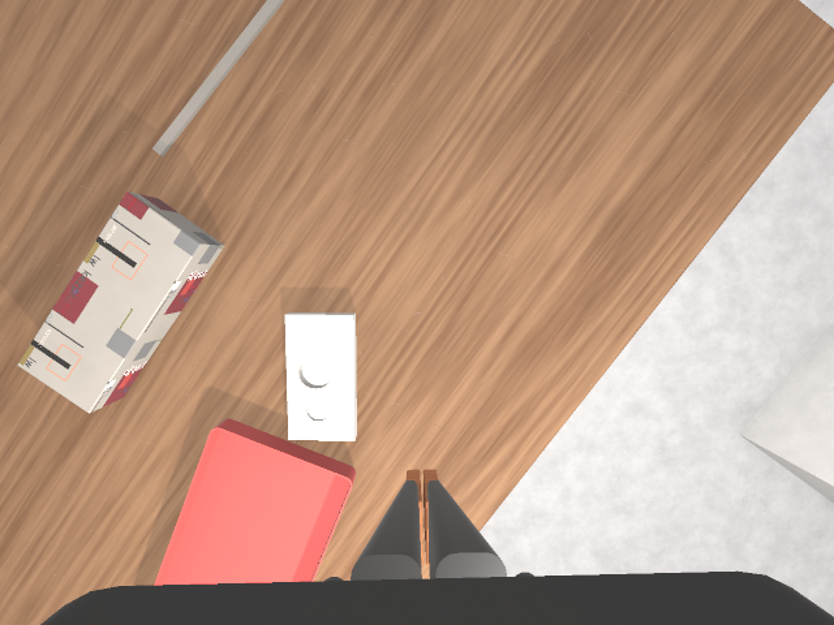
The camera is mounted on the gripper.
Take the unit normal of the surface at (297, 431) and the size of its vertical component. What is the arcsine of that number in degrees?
90 deg
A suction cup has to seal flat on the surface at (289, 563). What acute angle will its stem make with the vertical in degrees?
0 deg
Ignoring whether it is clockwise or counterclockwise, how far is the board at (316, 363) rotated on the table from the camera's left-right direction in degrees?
90 deg
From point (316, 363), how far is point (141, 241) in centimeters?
17.0 cm
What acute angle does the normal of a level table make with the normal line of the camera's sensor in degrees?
7 deg
